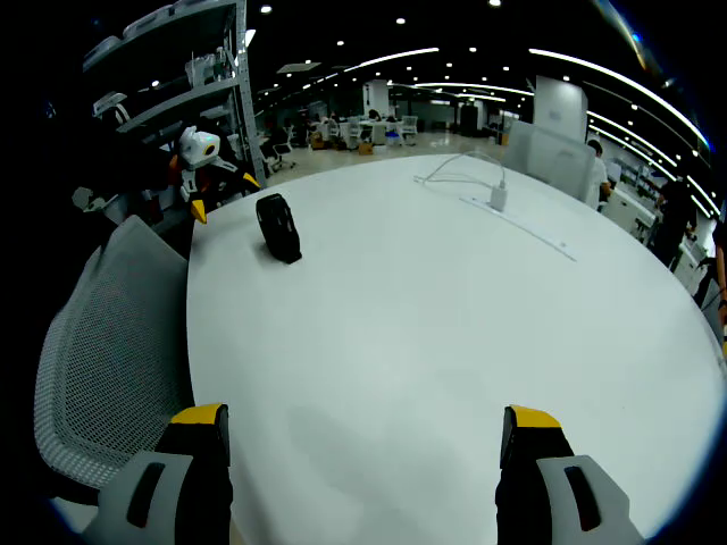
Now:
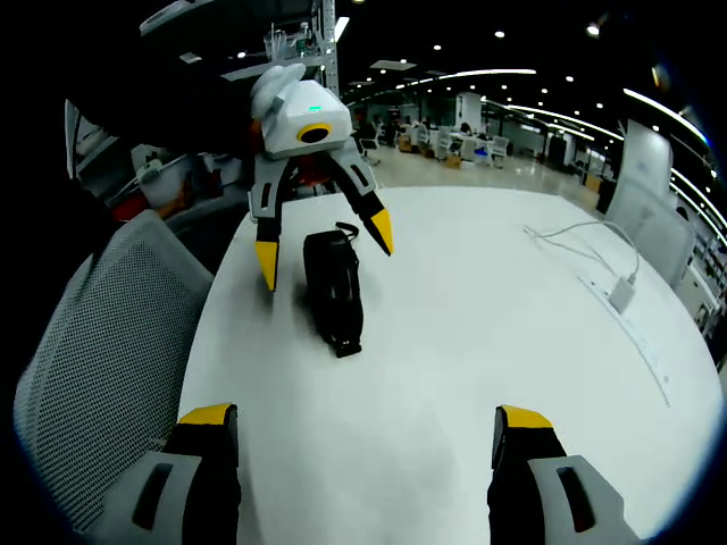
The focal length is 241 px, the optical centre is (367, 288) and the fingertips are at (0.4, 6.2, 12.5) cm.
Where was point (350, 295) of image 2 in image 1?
[289, 226]
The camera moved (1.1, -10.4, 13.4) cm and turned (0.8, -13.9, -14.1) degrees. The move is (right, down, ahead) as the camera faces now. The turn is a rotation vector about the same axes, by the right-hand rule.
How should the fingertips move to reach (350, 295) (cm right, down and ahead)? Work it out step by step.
Same point in image 1: (289, 226)
Lens distortion: too large to triangulate
Depth by eye ≈ 20.6 cm
Right of the camera = (x - centre x) × depth / focal length = (350 - 367) × 20.6 / 241 = -1.5 cm
Down from the camera = (y - centre y) × depth / focal length = (295 - 288) × 20.6 / 241 = 0.6 cm
From the fingertips = (right, down, depth) - fingertips = (-1.5, 0.6, 20.6) - (0.4, 6.2, 12.5) = (-1.9, -5.6, 8.1) cm
Between the fingers? no
